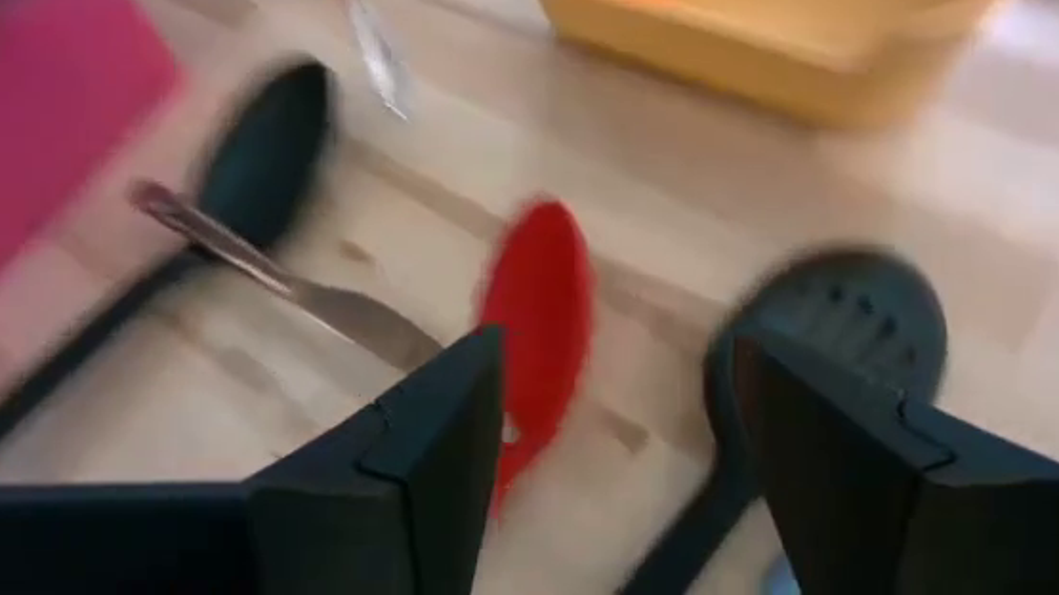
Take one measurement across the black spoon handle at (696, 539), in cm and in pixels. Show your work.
True span: about 1.5 cm
Opposite edges: (674, 523), (714, 552)
Span in the image = sqrt((714 - 674)^2 + (552 - 523)^2) = 49 px
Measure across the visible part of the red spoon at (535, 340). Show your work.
True span: about 8.6 cm
Opposite edges: (535, 203), (535, 458)
Span in the image = 458 - 203 = 255 px
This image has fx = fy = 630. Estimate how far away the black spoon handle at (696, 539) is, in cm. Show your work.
Depth = focal length * true span / span in the image = 630 * 1.5 / 49 = 19.3 cm
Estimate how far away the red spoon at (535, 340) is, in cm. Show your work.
Depth = focal length * true span / span in the image = 630 * 8.6 / 255 = 21.2 cm
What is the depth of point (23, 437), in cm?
27.0
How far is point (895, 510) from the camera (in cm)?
6.4
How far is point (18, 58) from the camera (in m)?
0.269
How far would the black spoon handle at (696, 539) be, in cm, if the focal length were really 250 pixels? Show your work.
Depth = focal length * true span / span in the image = 250 * 1.5 / 49 = 7.7 cm
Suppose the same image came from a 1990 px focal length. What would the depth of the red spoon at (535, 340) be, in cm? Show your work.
Depth = focal length * true span / span in the image = 1990 * 8.6 / 255 = 67.1 cm
